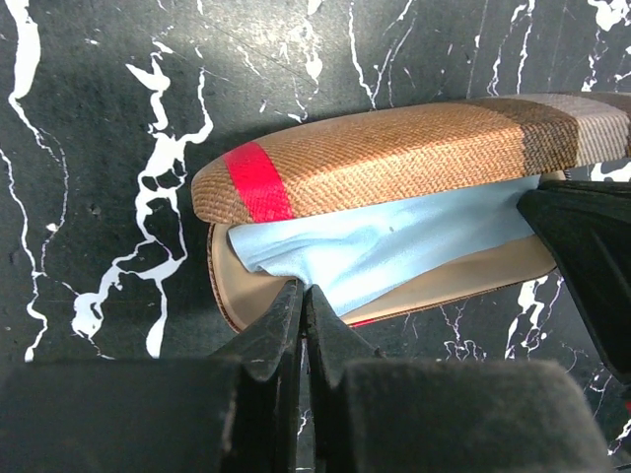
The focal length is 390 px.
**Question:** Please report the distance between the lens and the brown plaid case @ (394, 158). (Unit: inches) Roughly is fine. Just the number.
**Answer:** 4

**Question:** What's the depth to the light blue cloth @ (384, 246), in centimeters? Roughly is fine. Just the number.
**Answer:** 16

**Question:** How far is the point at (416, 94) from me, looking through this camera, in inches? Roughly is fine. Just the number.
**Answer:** 6

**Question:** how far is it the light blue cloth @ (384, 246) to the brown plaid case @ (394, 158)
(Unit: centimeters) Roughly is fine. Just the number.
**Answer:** 6

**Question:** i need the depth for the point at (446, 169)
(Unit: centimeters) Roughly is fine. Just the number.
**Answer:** 11

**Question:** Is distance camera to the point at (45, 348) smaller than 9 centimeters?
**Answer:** No.

